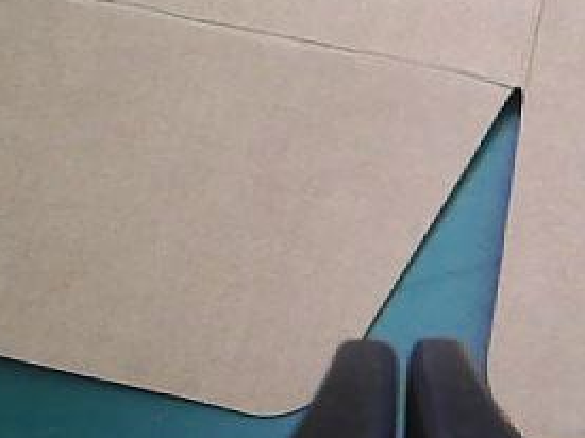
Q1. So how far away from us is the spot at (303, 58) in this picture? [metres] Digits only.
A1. 0.252

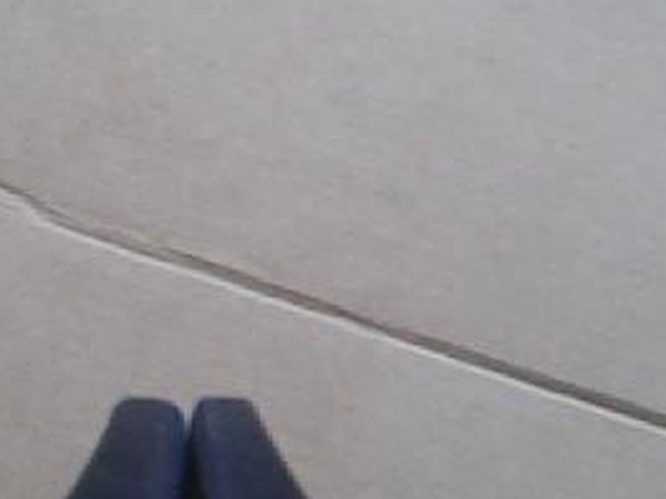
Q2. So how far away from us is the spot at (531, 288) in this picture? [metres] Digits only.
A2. 0.254

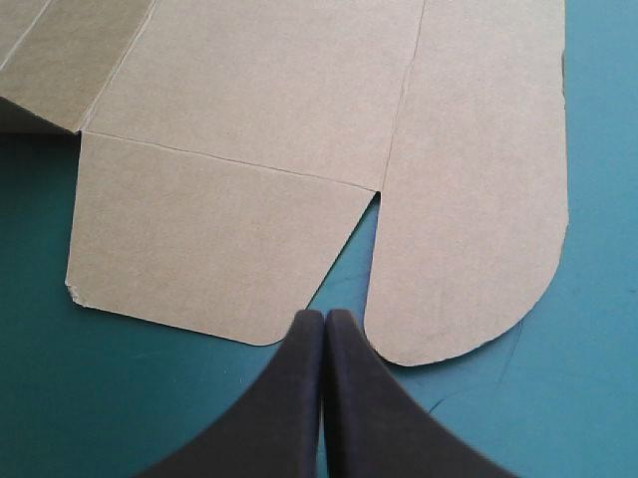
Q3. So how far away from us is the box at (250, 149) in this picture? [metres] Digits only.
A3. 0.262

